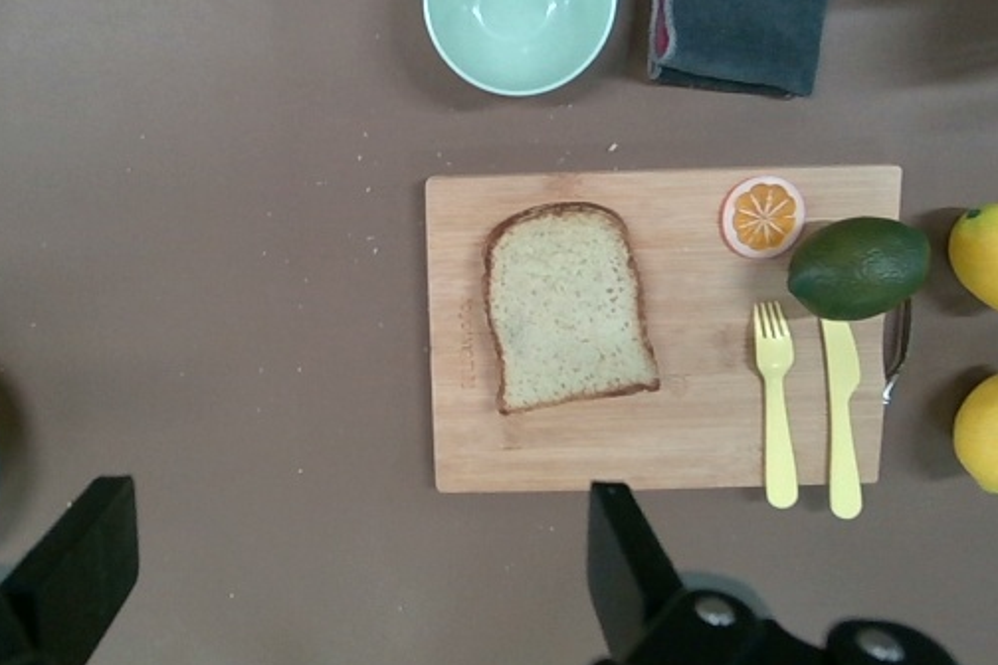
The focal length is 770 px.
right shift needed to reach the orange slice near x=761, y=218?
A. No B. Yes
B.

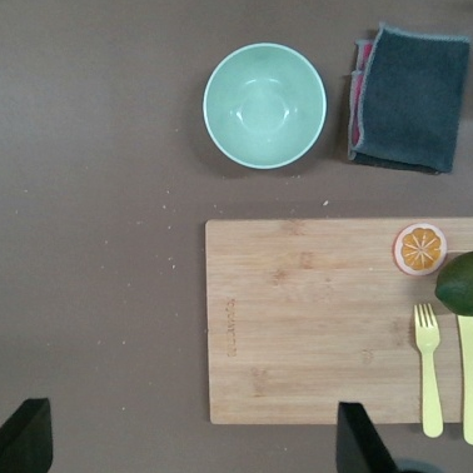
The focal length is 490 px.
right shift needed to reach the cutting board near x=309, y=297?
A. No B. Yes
B.

